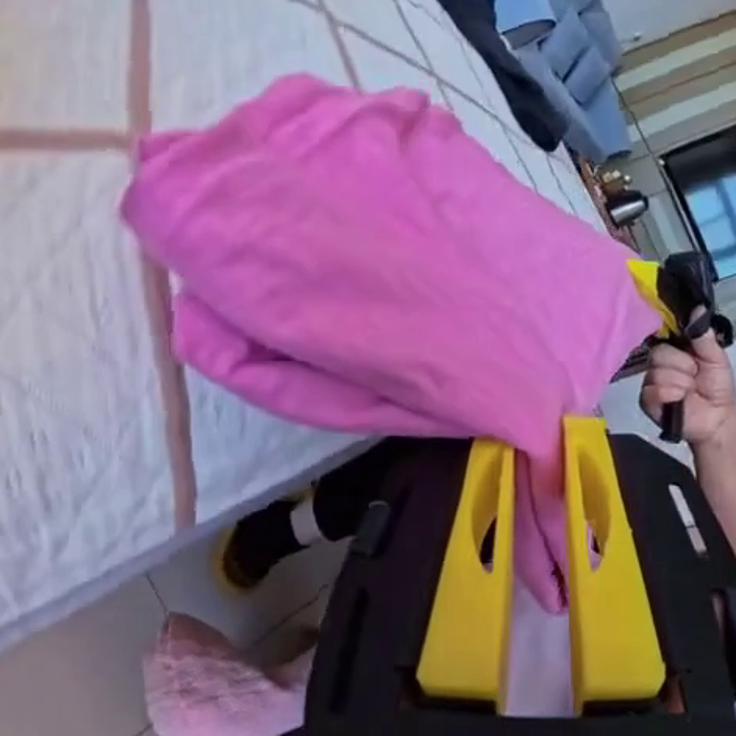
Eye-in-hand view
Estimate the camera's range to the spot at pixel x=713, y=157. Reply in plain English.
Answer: Roughly 2473 millimetres from the viewpoint.
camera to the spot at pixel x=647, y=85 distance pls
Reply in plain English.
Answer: Depth: 2601 millimetres.
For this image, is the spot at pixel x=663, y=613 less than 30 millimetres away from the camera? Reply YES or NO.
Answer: NO
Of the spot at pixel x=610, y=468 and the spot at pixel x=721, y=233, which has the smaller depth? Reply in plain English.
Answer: The spot at pixel x=610, y=468 sits closer.
